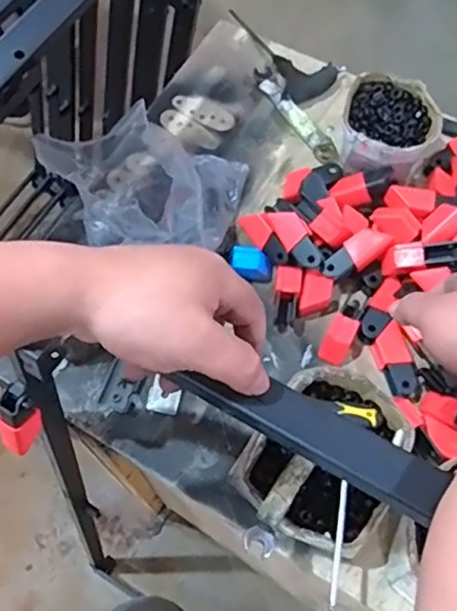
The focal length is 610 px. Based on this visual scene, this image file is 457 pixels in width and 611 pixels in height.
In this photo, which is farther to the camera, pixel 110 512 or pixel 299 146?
pixel 110 512

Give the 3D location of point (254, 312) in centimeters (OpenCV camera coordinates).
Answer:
(1.6, 0.5, 38.9)

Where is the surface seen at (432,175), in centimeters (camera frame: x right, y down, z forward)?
(25.9, -16.5, 79.8)

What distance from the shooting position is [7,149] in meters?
1.750

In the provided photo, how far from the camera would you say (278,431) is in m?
0.354

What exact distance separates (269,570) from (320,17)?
180.6cm

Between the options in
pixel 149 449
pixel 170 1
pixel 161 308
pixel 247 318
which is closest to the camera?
pixel 161 308

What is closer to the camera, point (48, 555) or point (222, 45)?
point (222, 45)

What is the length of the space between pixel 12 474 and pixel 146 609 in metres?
0.731

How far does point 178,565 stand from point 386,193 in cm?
92.4

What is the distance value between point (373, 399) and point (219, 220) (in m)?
0.290

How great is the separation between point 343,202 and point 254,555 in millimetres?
778

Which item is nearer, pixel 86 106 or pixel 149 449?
pixel 149 449

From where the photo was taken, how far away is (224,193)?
2.564ft

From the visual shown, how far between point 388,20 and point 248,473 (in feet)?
6.616

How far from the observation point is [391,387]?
0.683 m

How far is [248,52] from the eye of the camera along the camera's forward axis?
35.69 inches

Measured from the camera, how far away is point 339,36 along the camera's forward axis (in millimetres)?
2140

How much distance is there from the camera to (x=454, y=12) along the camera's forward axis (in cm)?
216.1

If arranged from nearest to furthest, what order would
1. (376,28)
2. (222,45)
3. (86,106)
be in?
(222,45)
(86,106)
(376,28)

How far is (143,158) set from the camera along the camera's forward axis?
2.628 feet

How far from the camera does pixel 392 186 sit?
29.55 inches

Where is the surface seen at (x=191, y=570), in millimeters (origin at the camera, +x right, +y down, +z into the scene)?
(-79, 564, 1277)
